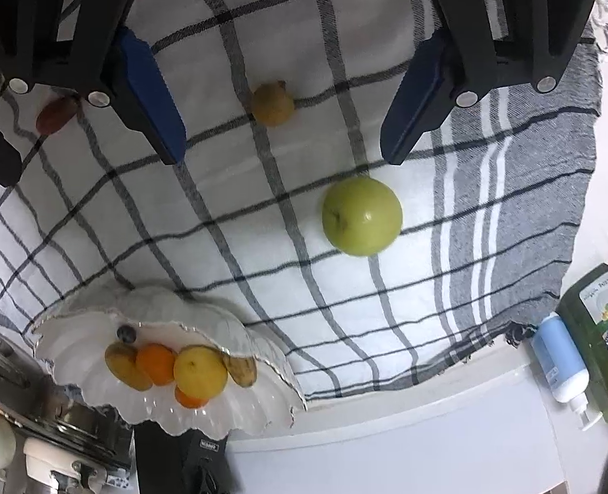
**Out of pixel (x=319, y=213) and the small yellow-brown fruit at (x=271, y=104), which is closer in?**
small yellow-brown fruit at (x=271, y=104)

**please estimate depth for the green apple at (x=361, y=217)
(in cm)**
16.6

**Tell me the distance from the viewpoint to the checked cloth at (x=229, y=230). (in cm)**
21.3

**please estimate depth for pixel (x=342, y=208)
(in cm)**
17.0

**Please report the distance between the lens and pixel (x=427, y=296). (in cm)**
27.8

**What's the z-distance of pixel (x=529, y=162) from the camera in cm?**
18.7

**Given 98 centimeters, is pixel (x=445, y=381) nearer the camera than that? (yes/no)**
Yes

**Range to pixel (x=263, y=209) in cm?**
20.3

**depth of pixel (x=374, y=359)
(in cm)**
35.1

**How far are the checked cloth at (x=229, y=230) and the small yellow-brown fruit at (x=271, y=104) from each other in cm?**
9.9

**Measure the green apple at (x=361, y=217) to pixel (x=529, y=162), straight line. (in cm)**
15.5

